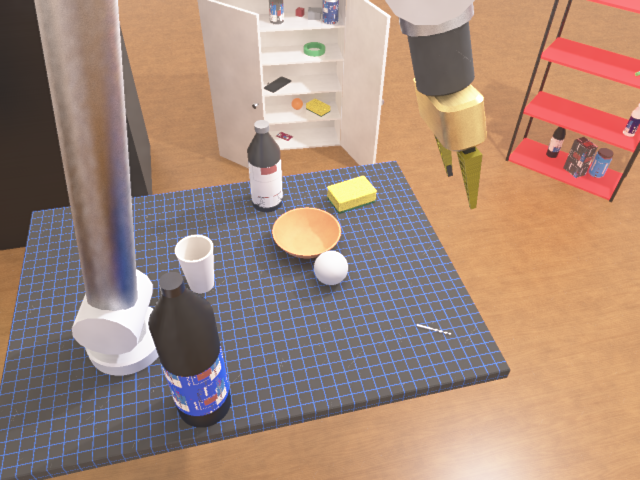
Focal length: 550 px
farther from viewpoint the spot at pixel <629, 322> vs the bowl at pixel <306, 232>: The spot at pixel <629, 322>.
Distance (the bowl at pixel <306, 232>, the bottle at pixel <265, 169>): 161 mm.
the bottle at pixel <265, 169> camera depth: 1160 mm.
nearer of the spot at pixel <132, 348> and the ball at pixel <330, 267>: The spot at pixel <132, 348>.
